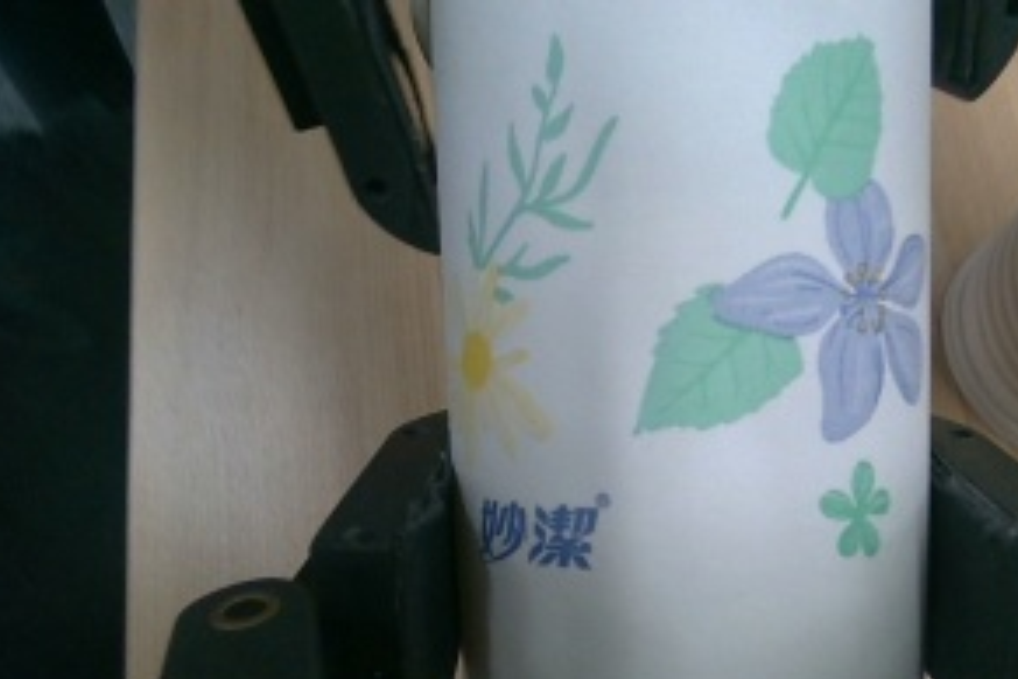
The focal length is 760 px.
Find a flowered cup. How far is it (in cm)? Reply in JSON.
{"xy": [680, 141], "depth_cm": 6.3}
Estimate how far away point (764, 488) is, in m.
0.069
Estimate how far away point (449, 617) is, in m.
0.080
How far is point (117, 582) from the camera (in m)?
0.214
